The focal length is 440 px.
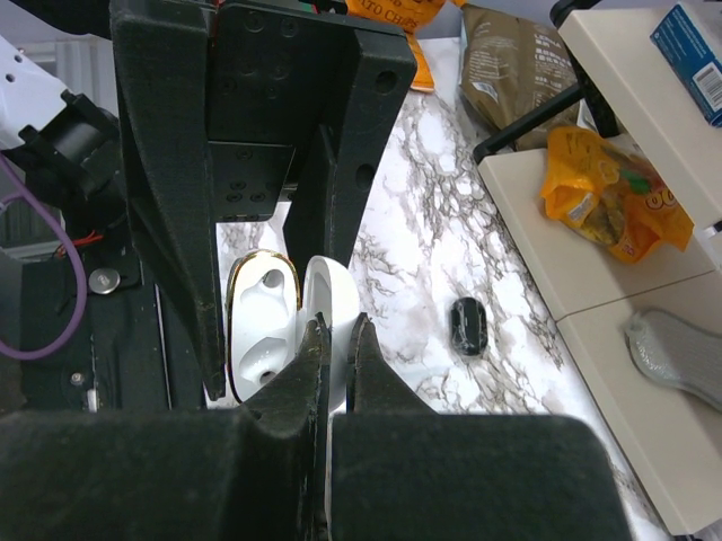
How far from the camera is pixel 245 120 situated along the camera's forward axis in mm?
150

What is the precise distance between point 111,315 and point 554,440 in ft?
1.632

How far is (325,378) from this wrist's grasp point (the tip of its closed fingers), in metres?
0.051

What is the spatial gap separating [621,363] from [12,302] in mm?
640

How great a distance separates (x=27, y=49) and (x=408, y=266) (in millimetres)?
582

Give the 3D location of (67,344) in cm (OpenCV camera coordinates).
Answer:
(-29.0, 7.0, 42.8)

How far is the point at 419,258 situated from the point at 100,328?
35.1 cm

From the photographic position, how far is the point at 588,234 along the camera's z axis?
1.770ft

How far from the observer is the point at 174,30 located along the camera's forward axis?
0.350ft

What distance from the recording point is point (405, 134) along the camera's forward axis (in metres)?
0.619

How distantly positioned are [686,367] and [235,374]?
20.42 inches

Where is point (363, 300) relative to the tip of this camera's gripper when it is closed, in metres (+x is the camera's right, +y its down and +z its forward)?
(0.006, 0.011, 0.351)

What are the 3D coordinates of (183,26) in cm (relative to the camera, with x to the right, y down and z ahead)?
(-4.4, -6.0, 10.7)

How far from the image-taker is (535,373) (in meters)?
0.493

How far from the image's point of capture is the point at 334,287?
0.136 meters

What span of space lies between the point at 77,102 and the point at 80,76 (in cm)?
26.8

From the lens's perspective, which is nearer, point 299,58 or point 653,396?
point 299,58

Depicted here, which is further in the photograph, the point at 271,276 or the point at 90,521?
the point at 271,276

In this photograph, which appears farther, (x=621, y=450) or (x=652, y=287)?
(x=652, y=287)

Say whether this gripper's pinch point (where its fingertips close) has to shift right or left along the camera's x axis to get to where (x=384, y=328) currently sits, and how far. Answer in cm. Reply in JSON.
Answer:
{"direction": "right", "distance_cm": 2.8}

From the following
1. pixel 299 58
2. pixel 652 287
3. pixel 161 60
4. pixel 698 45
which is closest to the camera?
pixel 161 60

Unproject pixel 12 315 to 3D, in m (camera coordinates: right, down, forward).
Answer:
(-0.347, 0.042, 0.433)

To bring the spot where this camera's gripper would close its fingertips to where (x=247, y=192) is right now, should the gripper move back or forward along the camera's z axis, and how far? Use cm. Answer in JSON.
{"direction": "forward", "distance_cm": 3.4}

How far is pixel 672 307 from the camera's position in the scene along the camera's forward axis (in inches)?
20.85

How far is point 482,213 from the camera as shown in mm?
579

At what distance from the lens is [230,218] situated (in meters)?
0.195

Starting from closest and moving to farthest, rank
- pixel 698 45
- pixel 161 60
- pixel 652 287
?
pixel 161 60
pixel 698 45
pixel 652 287
